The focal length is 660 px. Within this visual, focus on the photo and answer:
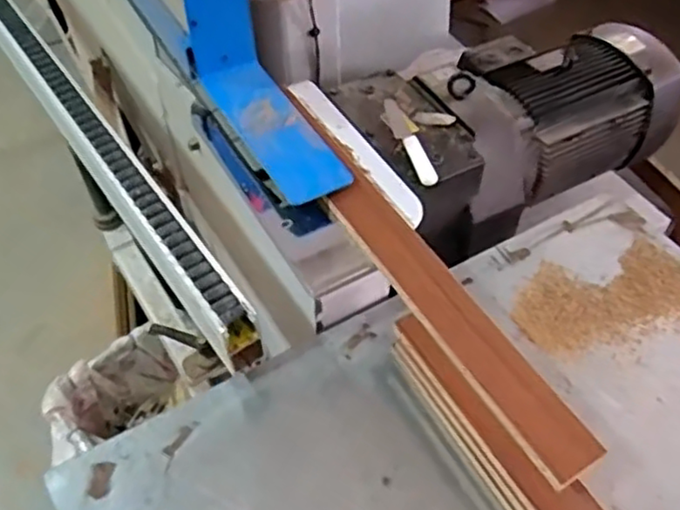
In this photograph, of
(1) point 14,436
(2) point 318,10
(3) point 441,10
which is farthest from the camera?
(1) point 14,436

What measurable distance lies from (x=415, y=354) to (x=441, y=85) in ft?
1.44

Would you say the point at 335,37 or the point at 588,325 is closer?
the point at 588,325

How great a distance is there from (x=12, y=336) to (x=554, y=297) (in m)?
1.52

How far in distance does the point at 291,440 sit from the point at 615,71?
29.35 inches

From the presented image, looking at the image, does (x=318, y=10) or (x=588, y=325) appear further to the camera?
(x=318, y=10)

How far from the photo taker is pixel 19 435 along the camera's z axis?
1.60 meters

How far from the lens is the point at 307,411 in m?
0.74

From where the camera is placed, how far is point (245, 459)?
2.316 ft

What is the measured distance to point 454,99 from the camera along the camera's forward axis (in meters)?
0.94

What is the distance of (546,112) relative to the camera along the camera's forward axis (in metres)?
0.99

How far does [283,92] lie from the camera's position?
34.35 inches

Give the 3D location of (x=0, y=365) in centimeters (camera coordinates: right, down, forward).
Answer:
(-86.9, 28.5, 176.7)

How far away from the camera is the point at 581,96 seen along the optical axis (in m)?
1.01

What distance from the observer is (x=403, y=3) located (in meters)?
1.36

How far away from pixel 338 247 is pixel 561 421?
1.102 ft

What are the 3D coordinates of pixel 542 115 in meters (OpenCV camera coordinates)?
(0.310, -0.213, 0.992)

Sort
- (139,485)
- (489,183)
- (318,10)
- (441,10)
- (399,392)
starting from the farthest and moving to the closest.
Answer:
(441,10)
(318,10)
(489,183)
(399,392)
(139,485)

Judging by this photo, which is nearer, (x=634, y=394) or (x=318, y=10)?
(x=634, y=394)

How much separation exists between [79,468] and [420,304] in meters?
0.39

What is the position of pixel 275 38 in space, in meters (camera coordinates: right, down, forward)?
(-0.099, -0.339, 1.047)

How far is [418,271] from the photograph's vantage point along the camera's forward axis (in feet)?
2.23

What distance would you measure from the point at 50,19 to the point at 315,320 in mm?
2323
